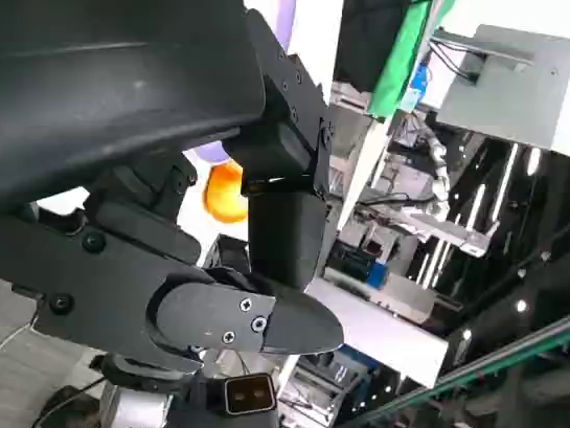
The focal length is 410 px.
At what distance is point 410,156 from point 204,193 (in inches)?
77.38

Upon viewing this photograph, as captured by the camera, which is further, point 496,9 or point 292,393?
point 292,393

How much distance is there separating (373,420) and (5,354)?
4.597 metres

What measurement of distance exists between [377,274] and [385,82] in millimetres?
3935

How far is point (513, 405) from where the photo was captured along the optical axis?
2953 millimetres

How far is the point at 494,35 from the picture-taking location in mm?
1366

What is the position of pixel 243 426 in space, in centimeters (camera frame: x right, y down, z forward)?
(-3.3, 16.6, 31.4)

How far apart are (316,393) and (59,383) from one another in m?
3.817

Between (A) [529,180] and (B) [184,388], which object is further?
(A) [529,180]

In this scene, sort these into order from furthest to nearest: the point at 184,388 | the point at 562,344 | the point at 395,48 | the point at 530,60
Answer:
the point at 562,344
the point at 530,60
the point at 395,48
the point at 184,388

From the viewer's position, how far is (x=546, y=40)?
4.406 ft

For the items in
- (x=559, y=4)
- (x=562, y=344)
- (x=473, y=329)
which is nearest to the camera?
(x=559, y=4)

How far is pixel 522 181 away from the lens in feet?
14.561

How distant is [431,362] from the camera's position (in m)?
2.876

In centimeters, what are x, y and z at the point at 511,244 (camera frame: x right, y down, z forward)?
(230.7, 31.1, 422.9)

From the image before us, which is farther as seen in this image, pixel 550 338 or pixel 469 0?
pixel 550 338

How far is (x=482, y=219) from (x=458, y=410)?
212.9 cm

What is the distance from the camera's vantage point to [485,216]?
475.9 cm

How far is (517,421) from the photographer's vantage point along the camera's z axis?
9.456 feet

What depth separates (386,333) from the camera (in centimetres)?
296.9

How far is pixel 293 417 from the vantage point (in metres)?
4.487

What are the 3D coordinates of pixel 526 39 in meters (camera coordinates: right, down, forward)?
(0.772, -0.561, 1.346)

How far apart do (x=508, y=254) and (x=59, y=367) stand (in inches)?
165.57
